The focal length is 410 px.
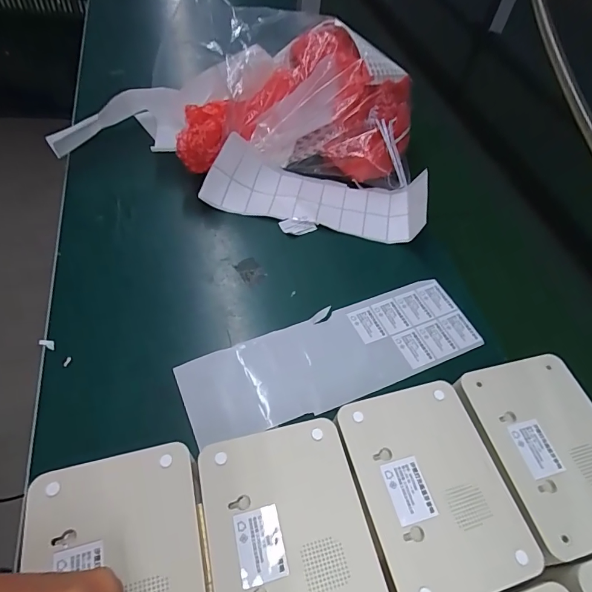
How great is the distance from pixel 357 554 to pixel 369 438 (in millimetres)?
75

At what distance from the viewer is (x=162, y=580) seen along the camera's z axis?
24.6cm

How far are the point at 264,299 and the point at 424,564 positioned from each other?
26.9cm

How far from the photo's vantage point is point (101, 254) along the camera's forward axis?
45.6cm

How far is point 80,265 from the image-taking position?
444 millimetres

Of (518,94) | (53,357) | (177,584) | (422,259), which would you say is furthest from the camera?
(518,94)

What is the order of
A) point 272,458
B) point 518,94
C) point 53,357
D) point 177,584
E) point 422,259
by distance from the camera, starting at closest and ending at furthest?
point 177,584
point 272,458
point 53,357
point 422,259
point 518,94

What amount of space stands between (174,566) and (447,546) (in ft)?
0.573

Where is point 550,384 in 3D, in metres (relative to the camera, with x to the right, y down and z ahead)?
(0.215, 0.075, 0.341)

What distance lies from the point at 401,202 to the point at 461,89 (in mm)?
631

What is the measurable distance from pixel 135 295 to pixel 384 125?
0.365m

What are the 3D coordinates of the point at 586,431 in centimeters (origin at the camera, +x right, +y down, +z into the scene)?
(23.0, 10.7, 32.0)

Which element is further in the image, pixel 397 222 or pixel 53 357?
pixel 397 222

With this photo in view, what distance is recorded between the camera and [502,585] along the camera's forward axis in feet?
0.839

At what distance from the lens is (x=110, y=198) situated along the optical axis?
1.596ft

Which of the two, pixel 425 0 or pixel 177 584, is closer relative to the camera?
pixel 177 584

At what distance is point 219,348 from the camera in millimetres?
395

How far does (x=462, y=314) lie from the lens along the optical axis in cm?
44.4

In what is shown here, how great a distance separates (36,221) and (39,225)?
0.019 meters

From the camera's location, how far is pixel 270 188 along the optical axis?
20.88 inches

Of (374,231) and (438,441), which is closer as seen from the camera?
(438,441)

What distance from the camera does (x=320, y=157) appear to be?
539 millimetres

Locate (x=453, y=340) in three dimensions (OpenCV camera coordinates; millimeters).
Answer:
(164, 46, 422)
